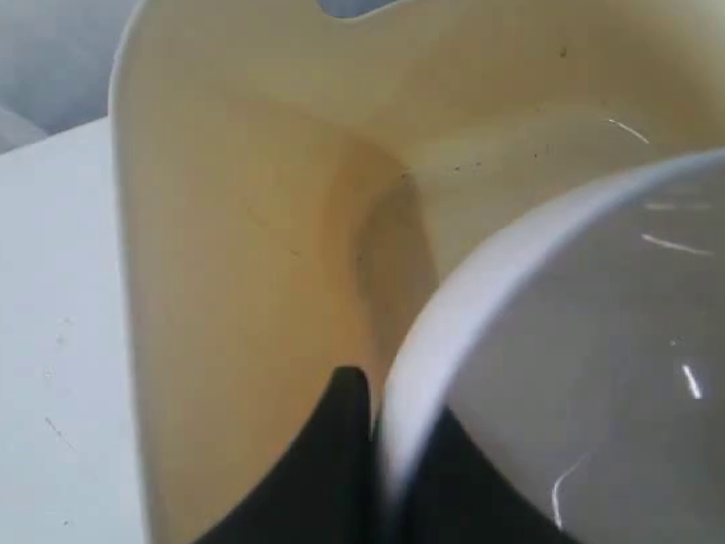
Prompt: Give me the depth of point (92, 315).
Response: Close to 12.4 inches.

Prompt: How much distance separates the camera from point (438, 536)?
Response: I'd estimate 2.7 inches.

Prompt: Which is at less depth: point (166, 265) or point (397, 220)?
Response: Point (166, 265) is nearer the lens.

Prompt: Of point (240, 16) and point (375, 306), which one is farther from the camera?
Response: Point (375, 306) is more distant.

